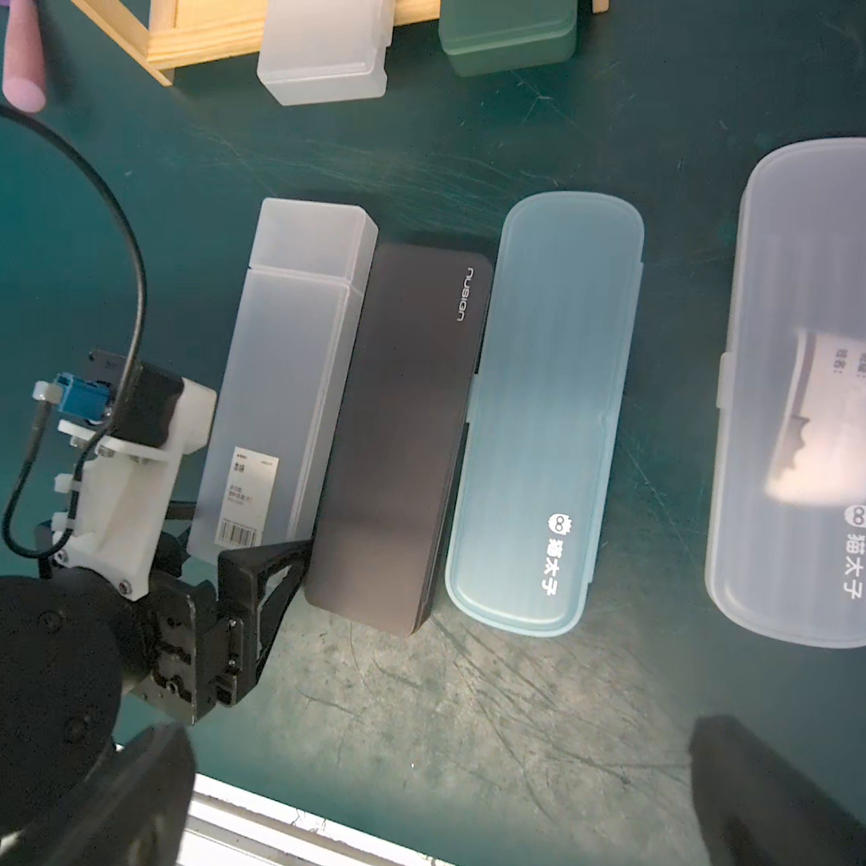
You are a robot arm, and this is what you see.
**Question:** Distance from the jaw tips to the teal case @ [545, 402] along the approach axis?
**Answer:** about 205 mm

**Question:** The teal case @ [545, 402] left of the gripper? Reply YES or NO.
**Answer:** NO

